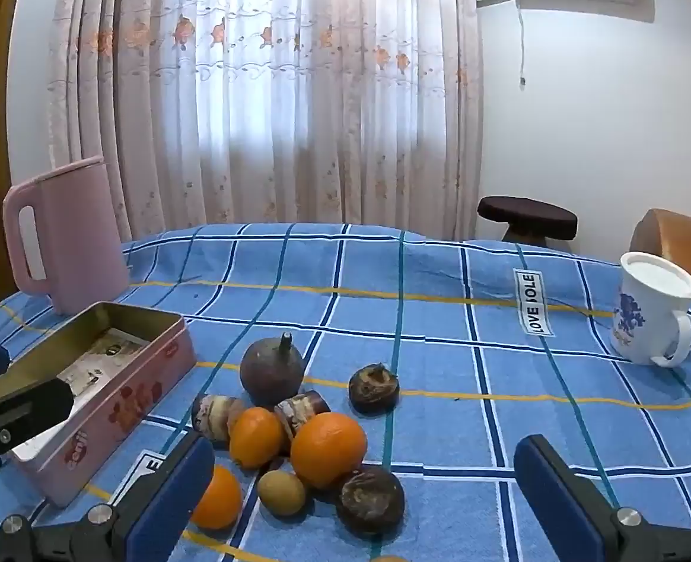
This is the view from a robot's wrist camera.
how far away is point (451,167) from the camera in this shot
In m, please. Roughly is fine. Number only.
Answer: 2.14
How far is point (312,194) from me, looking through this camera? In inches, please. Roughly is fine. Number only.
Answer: 59
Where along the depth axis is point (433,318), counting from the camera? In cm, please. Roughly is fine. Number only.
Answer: 37
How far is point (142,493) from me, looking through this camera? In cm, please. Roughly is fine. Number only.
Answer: 7
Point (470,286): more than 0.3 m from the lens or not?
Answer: Yep
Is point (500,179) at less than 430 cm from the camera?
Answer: Yep
